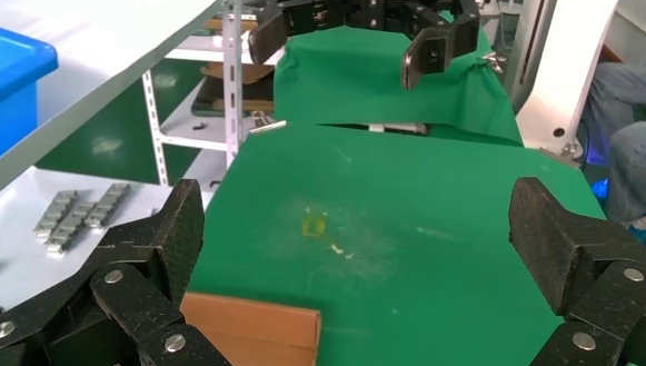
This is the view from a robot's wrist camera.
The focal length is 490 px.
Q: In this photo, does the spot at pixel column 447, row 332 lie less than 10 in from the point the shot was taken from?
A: No
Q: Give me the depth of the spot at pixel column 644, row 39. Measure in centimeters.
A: 314.4 cm
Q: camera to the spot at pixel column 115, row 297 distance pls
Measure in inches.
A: 4.0 in
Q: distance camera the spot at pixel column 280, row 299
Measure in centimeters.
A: 59.3 cm
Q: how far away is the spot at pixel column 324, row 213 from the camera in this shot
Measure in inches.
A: 28.6 in
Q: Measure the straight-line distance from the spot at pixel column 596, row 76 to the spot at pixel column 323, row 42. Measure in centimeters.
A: 131.1 cm
